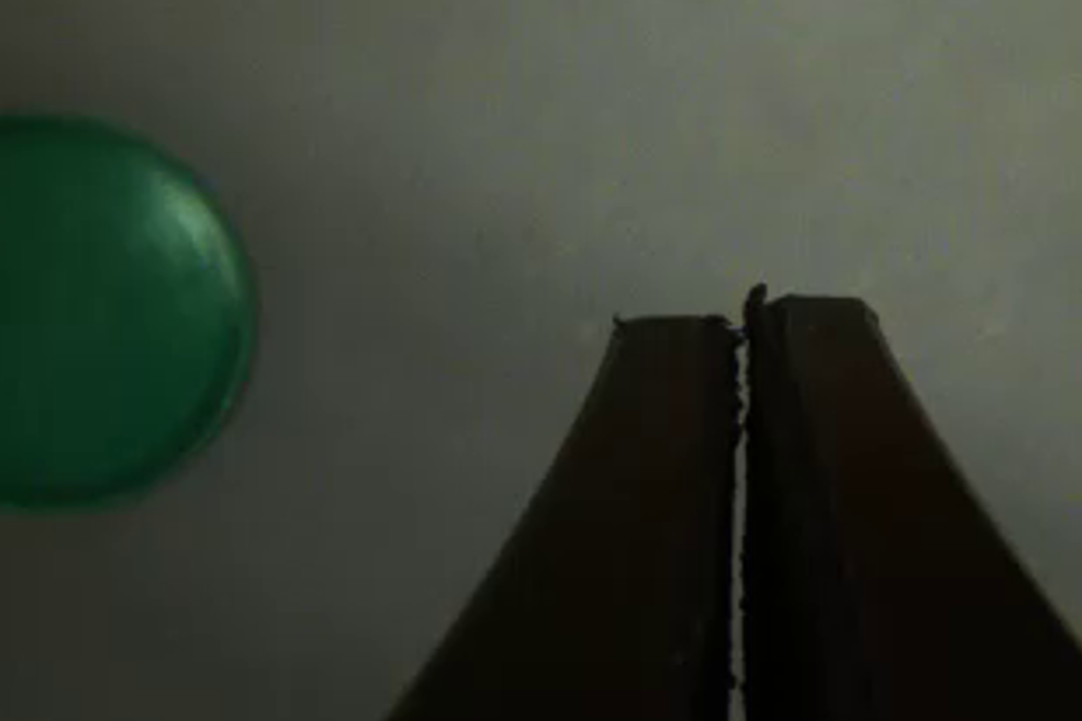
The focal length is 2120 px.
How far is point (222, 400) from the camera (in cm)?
35.6
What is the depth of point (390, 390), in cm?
35.7
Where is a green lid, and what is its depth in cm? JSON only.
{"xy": [43, 281], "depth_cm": 35.2}
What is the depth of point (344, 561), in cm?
35.9
